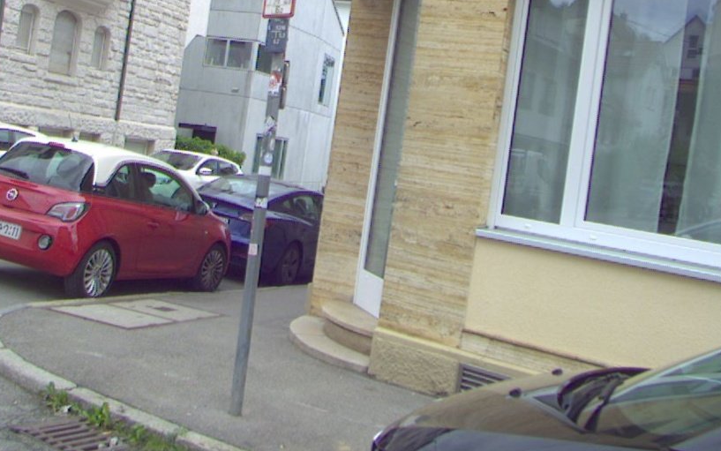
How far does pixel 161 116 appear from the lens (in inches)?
968

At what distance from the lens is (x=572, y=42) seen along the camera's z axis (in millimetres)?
6143

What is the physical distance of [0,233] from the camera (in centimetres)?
803

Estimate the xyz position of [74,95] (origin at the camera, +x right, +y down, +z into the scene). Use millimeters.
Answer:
(-7133, -3102, 20997)

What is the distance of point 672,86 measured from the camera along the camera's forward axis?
230 inches

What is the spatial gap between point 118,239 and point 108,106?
1479 centimetres

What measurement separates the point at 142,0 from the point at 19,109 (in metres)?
5.24

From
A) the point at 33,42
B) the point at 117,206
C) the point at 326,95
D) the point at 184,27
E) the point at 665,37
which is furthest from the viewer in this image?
the point at 326,95

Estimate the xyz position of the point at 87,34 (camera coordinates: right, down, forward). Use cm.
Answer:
(-684, -459, 2102)

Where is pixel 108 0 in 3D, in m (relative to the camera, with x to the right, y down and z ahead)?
(-6.27, -5.39, 20.87)

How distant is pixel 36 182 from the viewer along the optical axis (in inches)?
320

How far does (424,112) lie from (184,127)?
2622cm

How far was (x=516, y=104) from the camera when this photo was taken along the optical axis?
619 cm

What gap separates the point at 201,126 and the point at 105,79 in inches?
370

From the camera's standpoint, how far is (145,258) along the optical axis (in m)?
8.98

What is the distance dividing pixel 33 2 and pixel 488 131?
16097 mm

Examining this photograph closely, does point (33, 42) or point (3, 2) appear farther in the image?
point (33, 42)

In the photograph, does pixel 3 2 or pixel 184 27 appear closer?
pixel 3 2

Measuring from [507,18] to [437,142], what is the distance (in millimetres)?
963

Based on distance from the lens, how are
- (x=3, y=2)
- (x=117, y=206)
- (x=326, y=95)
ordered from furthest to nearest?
(x=326, y=95) → (x=3, y=2) → (x=117, y=206)

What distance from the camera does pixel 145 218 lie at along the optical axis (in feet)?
29.0

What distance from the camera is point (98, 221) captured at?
8122 mm

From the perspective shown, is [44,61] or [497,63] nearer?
[497,63]
